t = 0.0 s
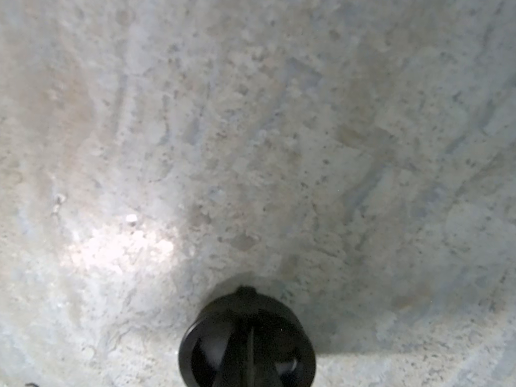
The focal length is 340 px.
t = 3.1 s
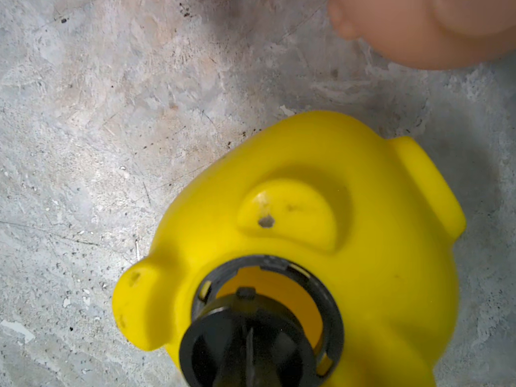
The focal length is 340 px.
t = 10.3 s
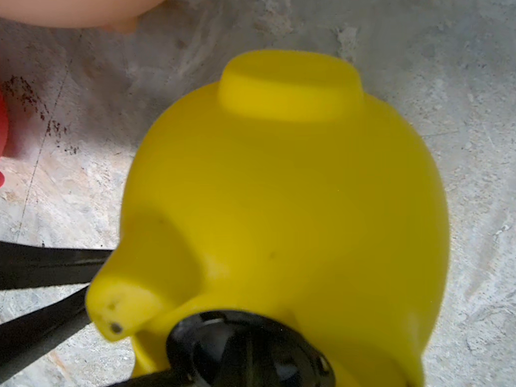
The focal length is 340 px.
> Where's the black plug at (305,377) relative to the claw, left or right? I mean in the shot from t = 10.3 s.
right
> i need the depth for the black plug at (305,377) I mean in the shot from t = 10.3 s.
roughly 85 mm
